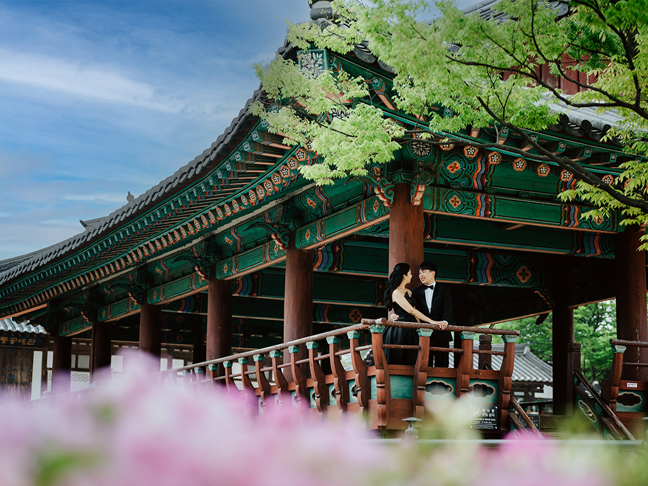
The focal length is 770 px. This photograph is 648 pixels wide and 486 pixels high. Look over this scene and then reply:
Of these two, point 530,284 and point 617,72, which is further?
point 530,284

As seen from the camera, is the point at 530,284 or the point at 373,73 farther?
the point at 530,284

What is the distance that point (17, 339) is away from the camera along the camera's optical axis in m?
23.3

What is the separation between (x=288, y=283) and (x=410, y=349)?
3310 millimetres

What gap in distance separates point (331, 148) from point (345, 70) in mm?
826

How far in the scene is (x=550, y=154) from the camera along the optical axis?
22.9 ft

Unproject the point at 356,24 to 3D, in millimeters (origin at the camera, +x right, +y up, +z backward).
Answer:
(289, 1920, -6814)

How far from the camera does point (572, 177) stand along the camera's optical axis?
992 cm

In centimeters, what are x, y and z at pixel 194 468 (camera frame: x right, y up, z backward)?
(-14, -24, -84)

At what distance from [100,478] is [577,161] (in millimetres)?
9286

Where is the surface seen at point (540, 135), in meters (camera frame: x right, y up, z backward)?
(2.44, 1.22, -8.72)

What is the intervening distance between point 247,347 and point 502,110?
13884mm

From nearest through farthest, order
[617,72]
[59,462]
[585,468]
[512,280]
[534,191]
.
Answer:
[59,462] < [585,468] < [617,72] < [534,191] < [512,280]

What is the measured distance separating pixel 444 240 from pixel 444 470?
10.2m

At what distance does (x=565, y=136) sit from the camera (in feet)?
28.9

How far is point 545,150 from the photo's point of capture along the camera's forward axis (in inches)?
277

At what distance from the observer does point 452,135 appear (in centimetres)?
826

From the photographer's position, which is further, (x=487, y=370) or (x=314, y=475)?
(x=487, y=370)

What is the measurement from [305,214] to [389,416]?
416 cm

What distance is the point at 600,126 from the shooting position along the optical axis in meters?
8.98

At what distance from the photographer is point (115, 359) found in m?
25.1

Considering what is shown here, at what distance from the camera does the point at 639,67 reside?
21.5 ft

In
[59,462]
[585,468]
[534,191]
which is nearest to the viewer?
[59,462]
